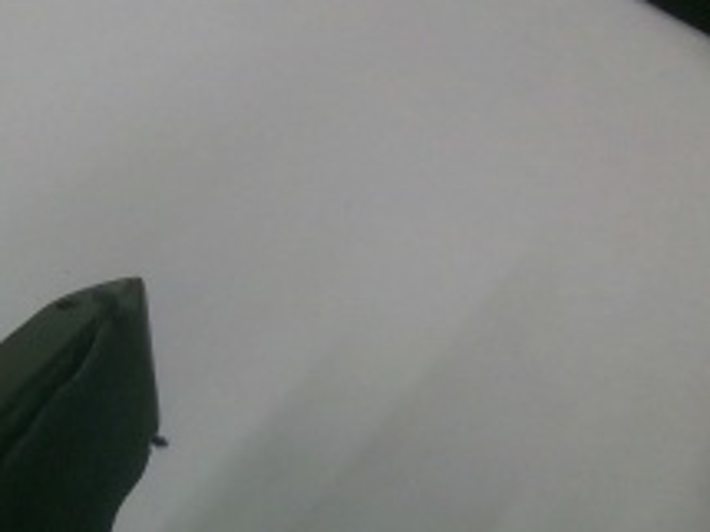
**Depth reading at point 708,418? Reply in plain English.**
The z-distance from the camera to point 708,418 is 14.0 centimeters.

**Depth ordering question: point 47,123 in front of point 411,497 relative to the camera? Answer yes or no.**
no

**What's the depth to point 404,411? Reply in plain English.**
The photo places point 404,411 at a depth of 13.8 centimeters.

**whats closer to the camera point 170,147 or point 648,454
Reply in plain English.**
Of point 170,147 and point 648,454, nearest the camera position is point 648,454.

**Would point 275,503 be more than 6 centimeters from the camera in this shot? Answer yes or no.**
yes

